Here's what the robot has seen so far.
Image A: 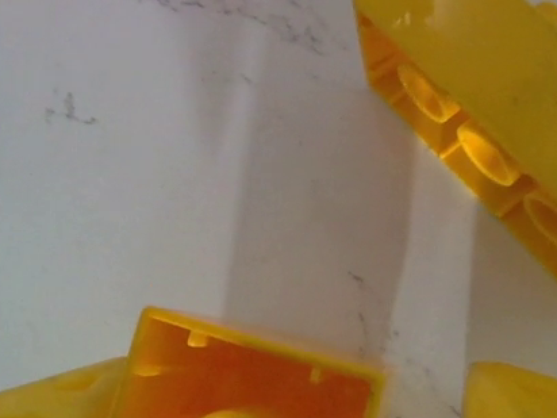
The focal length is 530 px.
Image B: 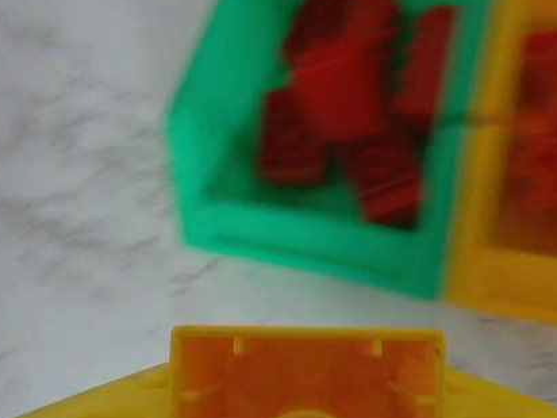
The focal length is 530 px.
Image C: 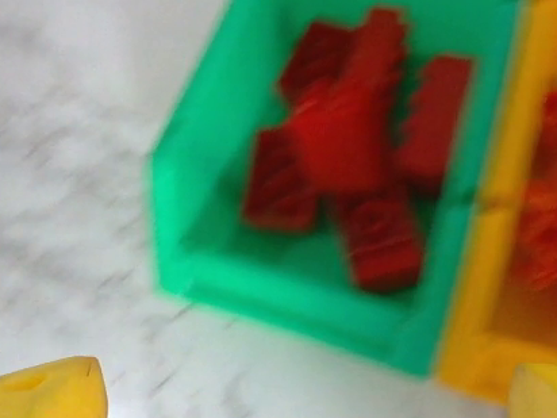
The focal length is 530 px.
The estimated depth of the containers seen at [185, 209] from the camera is 0.22 m.
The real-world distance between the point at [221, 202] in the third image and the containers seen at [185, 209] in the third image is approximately 0.03 m.
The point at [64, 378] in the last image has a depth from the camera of 0.08 m.
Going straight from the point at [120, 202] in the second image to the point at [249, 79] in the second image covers 0.11 m.
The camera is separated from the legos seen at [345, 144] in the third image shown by 0.22 m.
